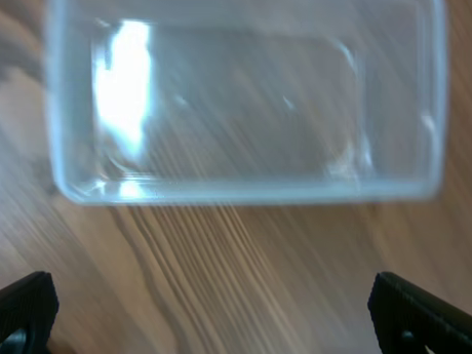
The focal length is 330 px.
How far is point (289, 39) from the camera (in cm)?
36.5
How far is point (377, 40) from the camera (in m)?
0.384
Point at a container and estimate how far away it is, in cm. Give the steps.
Location: (246, 93)
Edge pixels: (49, 94), (445, 94)
Apparent span = 445 - 49 = 396 px
Physical span ≈ 45.0 cm
Depth = focal length × physical span / apparent span = 330 × 45.0 / 396 = 37.5 cm
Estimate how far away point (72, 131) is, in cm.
32.9
